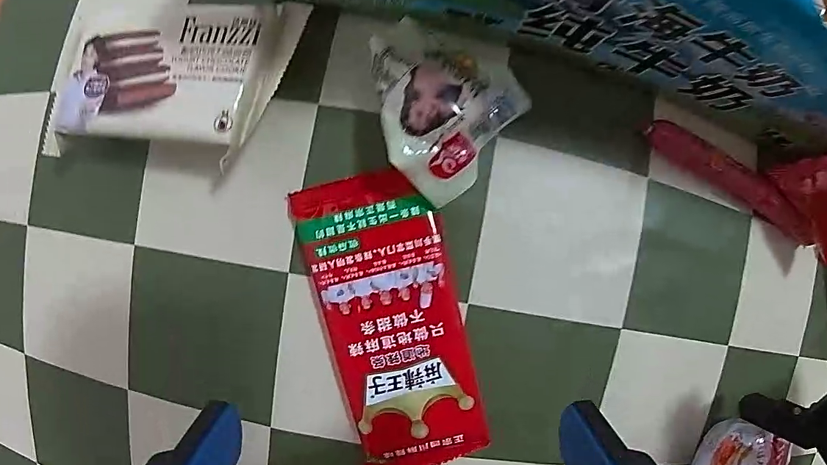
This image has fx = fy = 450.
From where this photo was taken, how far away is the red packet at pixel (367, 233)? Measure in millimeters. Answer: 182 mm
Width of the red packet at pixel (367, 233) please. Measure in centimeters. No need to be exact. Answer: 6 cm
